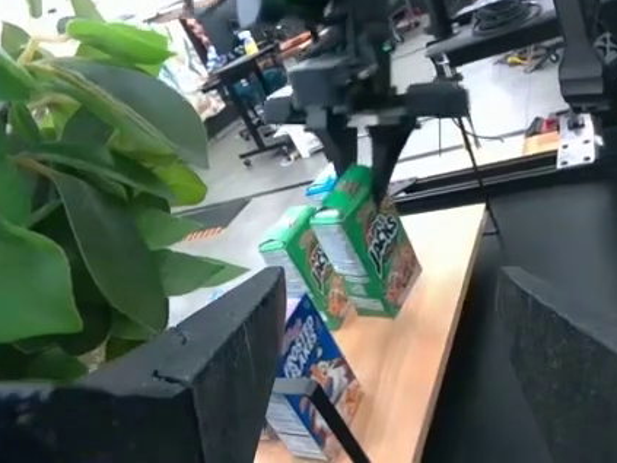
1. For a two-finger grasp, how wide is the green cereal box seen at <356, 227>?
about 0.078 meters
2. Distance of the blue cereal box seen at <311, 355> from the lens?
about 0.376 meters
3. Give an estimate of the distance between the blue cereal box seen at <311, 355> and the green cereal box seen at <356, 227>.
about 0.116 meters
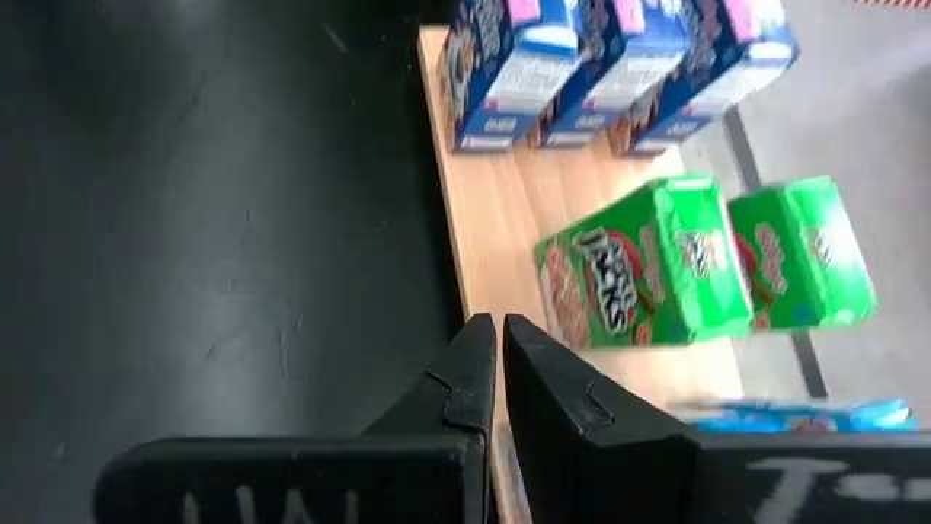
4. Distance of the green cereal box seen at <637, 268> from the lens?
about 0.230 meters
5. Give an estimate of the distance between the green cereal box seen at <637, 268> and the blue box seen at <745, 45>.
about 0.133 meters
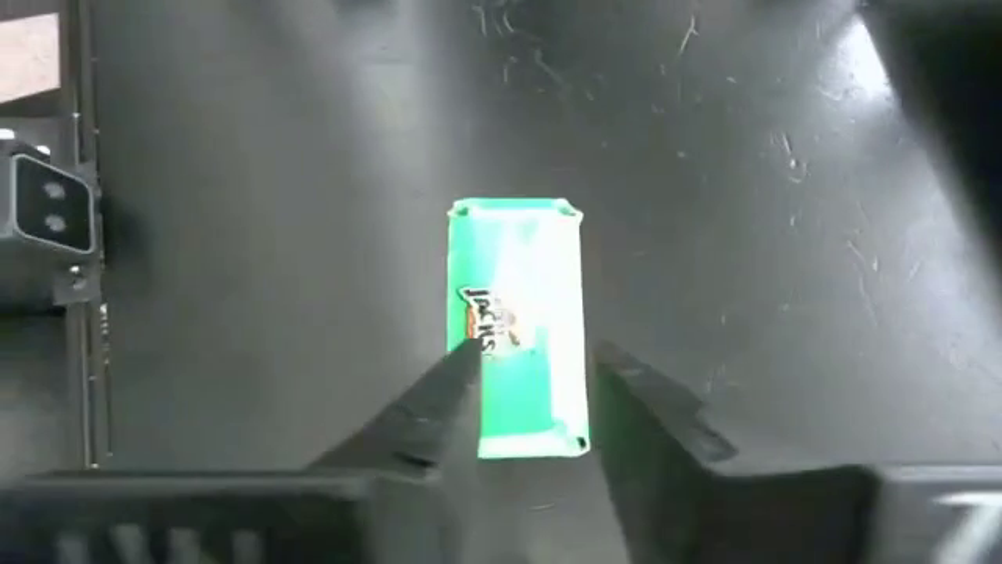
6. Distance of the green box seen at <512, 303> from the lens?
about 0.143 meters
